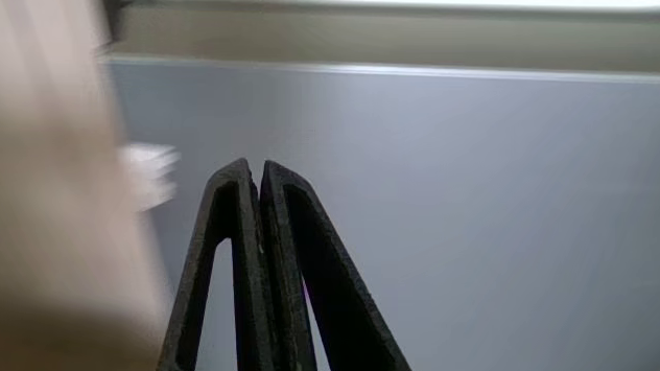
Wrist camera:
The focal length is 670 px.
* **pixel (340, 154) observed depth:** 22.1 in
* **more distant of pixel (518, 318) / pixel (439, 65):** Pixel (518, 318)
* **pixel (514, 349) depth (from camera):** 33.5 in
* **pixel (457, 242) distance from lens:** 26.2 in
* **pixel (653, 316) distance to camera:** 30.2 in
